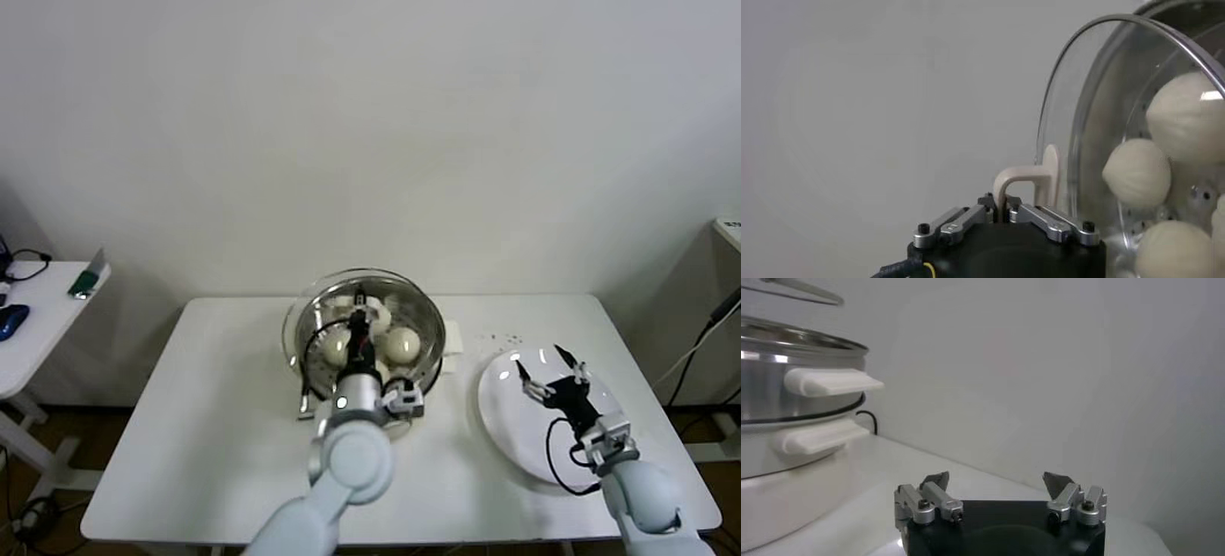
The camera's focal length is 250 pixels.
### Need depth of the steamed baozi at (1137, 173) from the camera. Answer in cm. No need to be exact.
26 centimeters.

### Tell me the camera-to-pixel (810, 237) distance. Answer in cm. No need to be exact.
55 centimeters.

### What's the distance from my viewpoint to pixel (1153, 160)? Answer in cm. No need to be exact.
26 centimeters.

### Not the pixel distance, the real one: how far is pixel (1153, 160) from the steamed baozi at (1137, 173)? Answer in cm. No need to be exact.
2 centimeters.

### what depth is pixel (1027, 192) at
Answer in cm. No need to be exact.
52 centimeters.

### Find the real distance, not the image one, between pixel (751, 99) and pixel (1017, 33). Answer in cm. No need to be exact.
56 centimeters.

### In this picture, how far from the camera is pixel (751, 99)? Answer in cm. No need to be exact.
51 centimeters.

